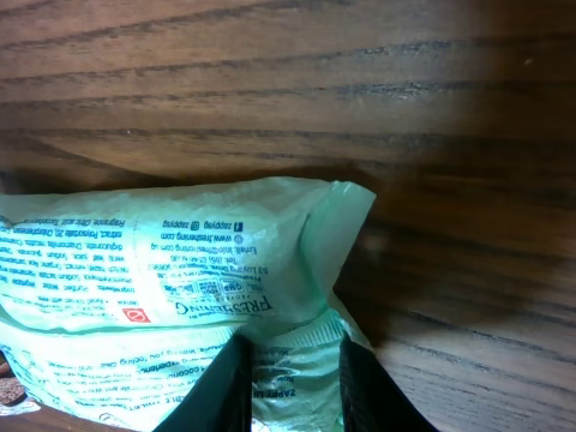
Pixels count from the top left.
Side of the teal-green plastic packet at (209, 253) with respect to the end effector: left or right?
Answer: left
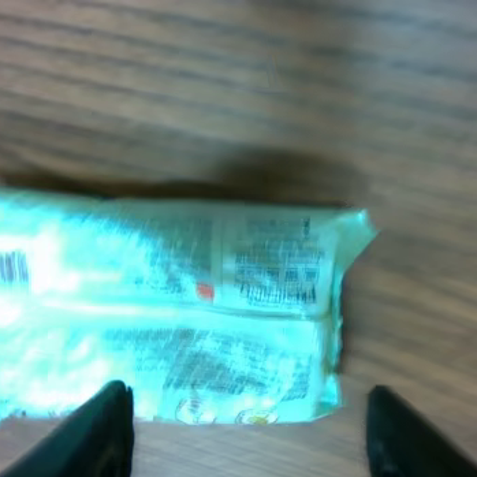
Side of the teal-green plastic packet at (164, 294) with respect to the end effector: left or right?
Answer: left
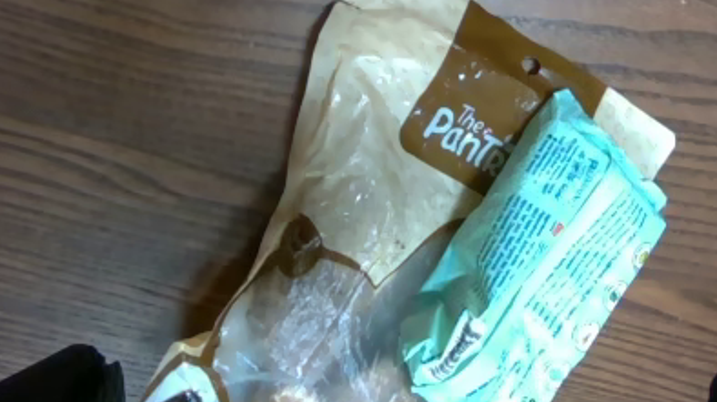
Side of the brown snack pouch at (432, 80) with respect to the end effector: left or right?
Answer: right
